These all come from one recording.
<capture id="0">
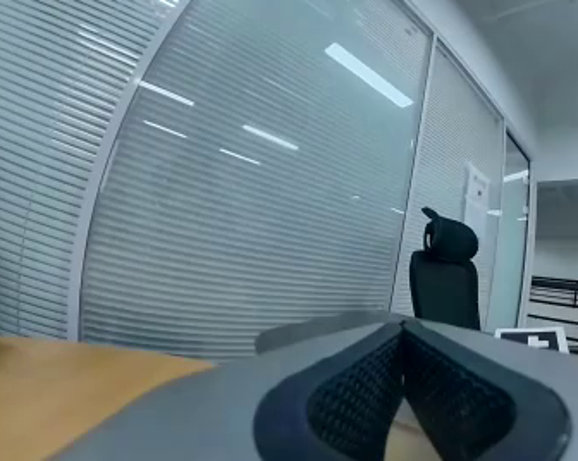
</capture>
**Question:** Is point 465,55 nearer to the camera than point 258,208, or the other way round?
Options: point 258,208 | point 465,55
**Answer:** point 258,208

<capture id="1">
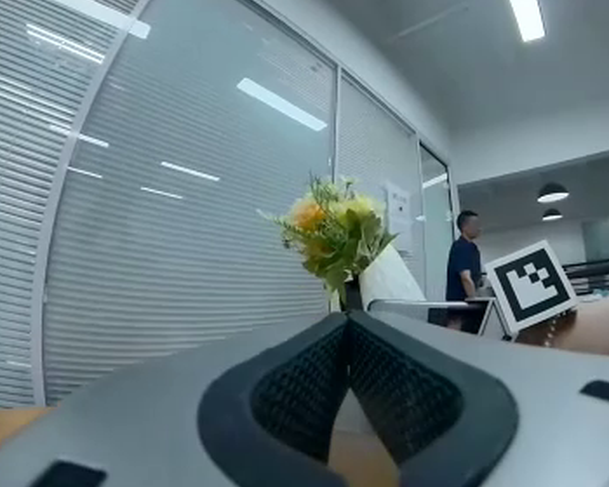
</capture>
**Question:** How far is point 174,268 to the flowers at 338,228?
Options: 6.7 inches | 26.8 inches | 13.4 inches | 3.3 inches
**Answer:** 26.8 inches

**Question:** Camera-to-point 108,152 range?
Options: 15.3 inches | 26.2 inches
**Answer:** 26.2 inches

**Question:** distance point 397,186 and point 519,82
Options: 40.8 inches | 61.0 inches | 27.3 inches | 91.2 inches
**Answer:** 91.2 inches

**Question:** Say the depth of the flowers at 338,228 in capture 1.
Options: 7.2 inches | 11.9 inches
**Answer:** 11.9 inches

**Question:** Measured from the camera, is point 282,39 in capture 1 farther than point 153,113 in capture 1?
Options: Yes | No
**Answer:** Yes

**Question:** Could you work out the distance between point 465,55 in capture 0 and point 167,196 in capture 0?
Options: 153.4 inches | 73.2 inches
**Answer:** 73.2 inches

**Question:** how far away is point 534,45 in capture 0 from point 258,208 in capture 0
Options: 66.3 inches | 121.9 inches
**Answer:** 121.9 inches

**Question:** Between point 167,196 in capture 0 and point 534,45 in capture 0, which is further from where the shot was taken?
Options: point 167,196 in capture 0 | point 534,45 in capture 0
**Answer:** point 534,45 in capture 0

